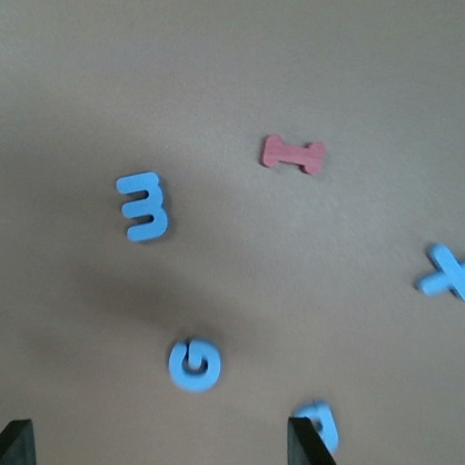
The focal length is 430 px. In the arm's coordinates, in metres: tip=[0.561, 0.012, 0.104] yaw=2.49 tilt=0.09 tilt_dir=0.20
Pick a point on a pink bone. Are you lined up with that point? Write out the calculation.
Pink bone: pixel (294, 155)
Going straight down, the gripper lands at: (181, 334)
Offset right in the image ~ 0.064 m
Offset up in the image ~ 0.106 m
Image right, in the arm's axes = (cos(yaw), sin(yaw)) = (cos(2.49), sin(2.49)) = (-0.795, 0.606)
Image up, in the arm's axes = (-sin(yaw), cos(yaw)) = (-0.606, -0.795)
Move = offset right * image right + offset up * image up = 0.064 * (-0.795, 0.606) + 0.106 * (-0.606, -0.795) = (-0.115, -0.045) m
Target = tip + move = (0.561, 0.012) + (-0.115, -0.045) = (0.446, -0.033) m
Distance to move = sqrt((-0.115)**2 + (-0.045)**2) = 0.123 m
Lined up (within 0.02 m)? 0.123 >= 0.02, so no
